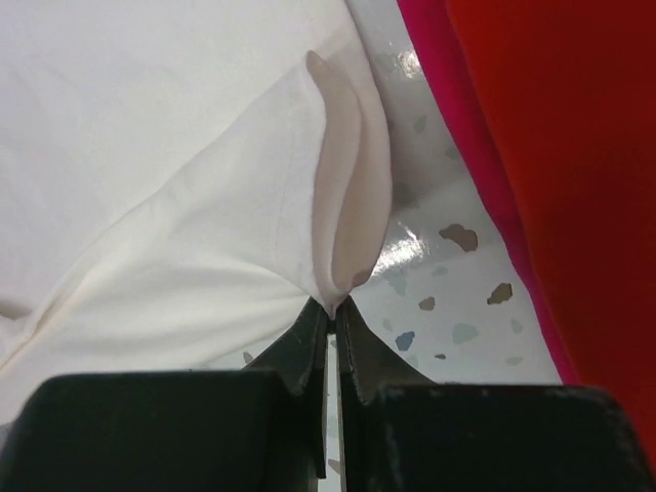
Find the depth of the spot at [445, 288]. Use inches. 8.4 inches
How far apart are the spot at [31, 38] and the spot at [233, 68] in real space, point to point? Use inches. 6.2 inches
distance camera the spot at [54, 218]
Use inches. 12.7 inches
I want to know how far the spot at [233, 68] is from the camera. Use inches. 8.4 inches
